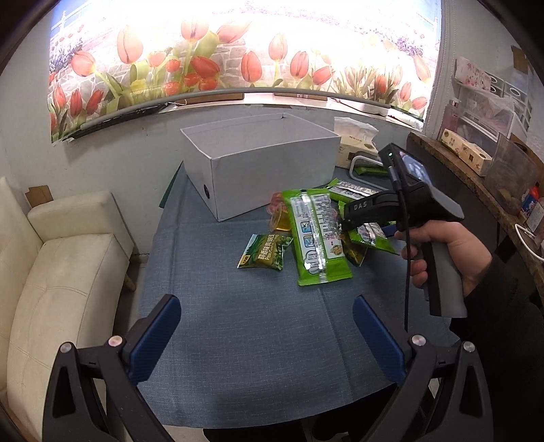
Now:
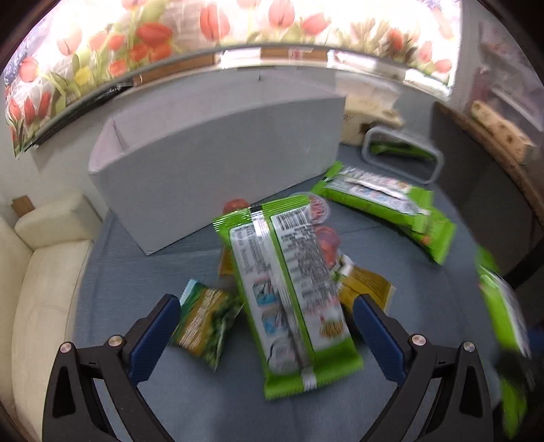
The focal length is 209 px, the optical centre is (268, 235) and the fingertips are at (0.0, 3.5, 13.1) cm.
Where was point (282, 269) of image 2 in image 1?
[315, 217]
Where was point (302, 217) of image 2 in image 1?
[325, 197]
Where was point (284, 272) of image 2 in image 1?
[315, 219]
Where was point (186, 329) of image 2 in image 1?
[260, 252]
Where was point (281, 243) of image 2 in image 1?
[315, 206]
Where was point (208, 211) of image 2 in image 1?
[255, 199]
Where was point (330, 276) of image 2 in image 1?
[336, 225]
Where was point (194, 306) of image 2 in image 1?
[261, 243]
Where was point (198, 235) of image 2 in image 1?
[251, 213]
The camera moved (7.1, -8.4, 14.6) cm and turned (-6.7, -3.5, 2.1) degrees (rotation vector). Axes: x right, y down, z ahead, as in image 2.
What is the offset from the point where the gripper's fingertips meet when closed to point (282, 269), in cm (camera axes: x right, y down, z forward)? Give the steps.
Match in image 1: (315, 217)
Lens distortion: small
With the camera's turn undone = (315, 217) rotated by (6.7, 3.5, -2.1) degrees = (328, 189)
Disparity in y = 189 − 269 = -80 px
Pixels from centre = 189 − 235 = -46 px
Depth = (focal length × move down − pixels from centre × move ahead) ÷ disparity = (209 × (-8.4) − (-46) × 14.6) ÷ (-80) = (-1755.6 − (-671.6)) ÷ (-80) = -1084 ÷ (-80) = 13.6 cm
Right of the camera = (x − centre x) × depth ÷ focal length = (282 − 268) × 13.6 ÷ 209 = 0.9 cm
Down from the camera = (y − centre y) × depth ÷ focal length = (269 − 235) × 13.6 ÷ 209 = 2.2 cm
Offset = (right, down, depth) − fingertips = (0.9, 2.2, 13.6) − (0.0, 3.5, 13.1) = (0.9, -1.3, 0.5) cm
Between the fingers? maybe
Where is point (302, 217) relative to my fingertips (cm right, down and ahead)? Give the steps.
Match in image 1: (325, 197)
Lens distortion: small
With the camera's turn undone = (325, 197) rotated by (6.7, 3.5, -2.1) degrees = (339, 168)
Disparity in y = 168 − 217 = -49 px
Pixels from centre = 168 − 235 = -67 px
Depth = (focal length × move down − pixels from centre × move ahead) ÷ disparity = (209 × (-8.4) − (-67) × 14.6) ÷ (-49) = (-1755.6 − (-978.2)) ÷ (-49) = -777.4 ÷ (-49) = 15.9 cm
Right of the camera = (x − centre x) × depth ÷ focal length = (302 − 268) × 15.9 ÷ 209 = 2.6 cm
Down from the camera = (y − centre y) × depth ÷ focal length = (217 − 235) × 15.9 ÷ 209 = -1.4 cm
Offset = (right, down, depth) − fingertips = (2.6, -1.4, 15.9) − (0.0, 3.5, 13.1) = (2.6, -4.9, 2.8) cm
Between the fingers? no
